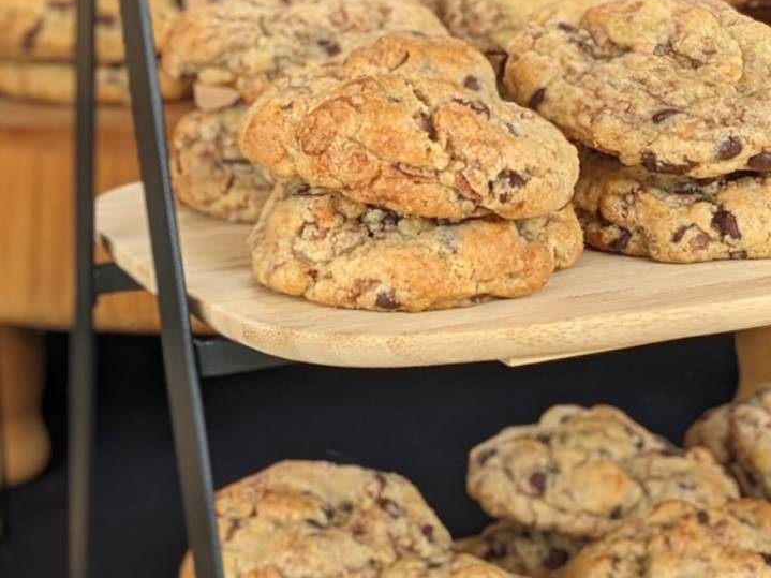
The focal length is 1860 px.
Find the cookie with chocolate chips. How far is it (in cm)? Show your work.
Location: (413, 134)
Edges: (252, 108), (577, 163)
Apparent size = sqrt((577 - 252)^2 + (163 - 108)^2) = 330 px
True size: about 9.2 cm
Depth = focal length * true size / apparent size = 1860 * 9.2 / 330 = 51.9 cm
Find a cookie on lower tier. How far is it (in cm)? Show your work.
Location: (401, 253)
Edges: (250, 247), (575, 260)
Apparent size = sqrt((575 - 250)^2 + (260 - 247)^2) = 325 px
True size: about 9.1 cm
Depth = focal length * true size / apparent size = 1860 * 9.1 / 325 = 52.1 cm
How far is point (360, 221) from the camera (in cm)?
53.0
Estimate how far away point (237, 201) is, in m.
0.595
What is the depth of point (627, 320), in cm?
49.5
